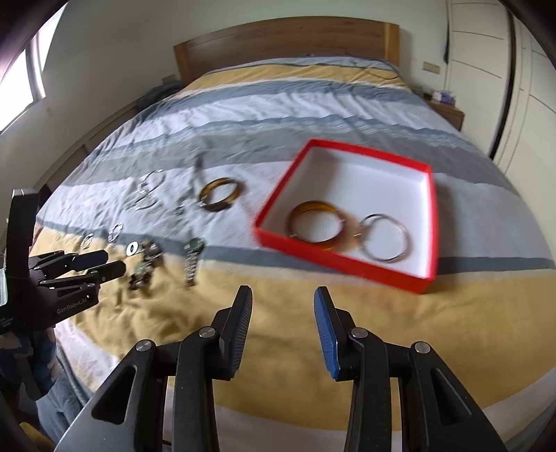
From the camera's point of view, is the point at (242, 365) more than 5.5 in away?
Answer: Yes.
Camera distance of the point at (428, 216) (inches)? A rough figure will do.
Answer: About 9 in.
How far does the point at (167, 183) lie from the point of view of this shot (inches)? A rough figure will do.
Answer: About 15 in.
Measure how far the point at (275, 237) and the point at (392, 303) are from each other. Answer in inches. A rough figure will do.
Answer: About 6 in.
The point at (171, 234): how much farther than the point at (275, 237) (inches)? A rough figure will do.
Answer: About 3 in.
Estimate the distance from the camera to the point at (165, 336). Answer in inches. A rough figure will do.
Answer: About 8 in.
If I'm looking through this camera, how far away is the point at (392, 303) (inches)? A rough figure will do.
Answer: About 8 in.
